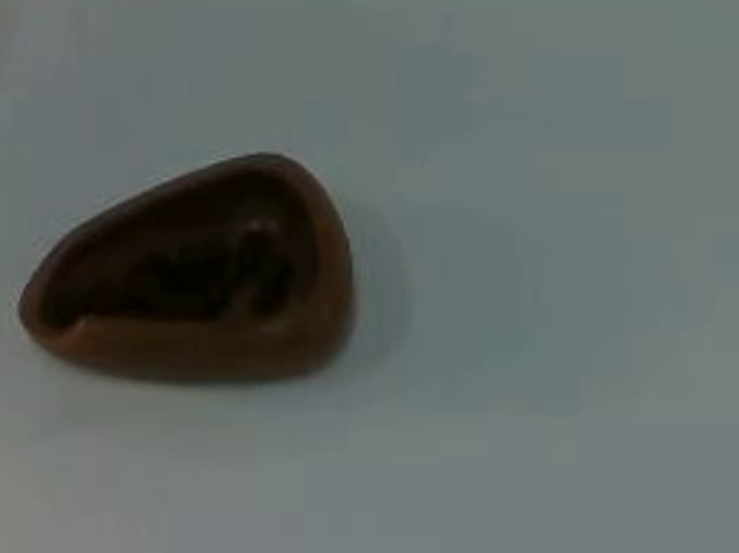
the surface at (x=708, y=368) depth value (millimeters) = 489
lens-to-cup at pixel (x=193, y=276) distance (millimeters) = 518
lens-to-surface at (x=574, y=336) distance (millimeters) = 502
the surface at (x=674, y=121) depth value (millimeters) = 559
camera proximity the surface at (x=600, y=336) vs the surface at (x=345, y=73) = surface at (x=600, y=336)
the surface at (x=107, y=181) z-depth (millimeters) = 562
depth reading for the surface at (x=84, y=505) (millimeters) = 478
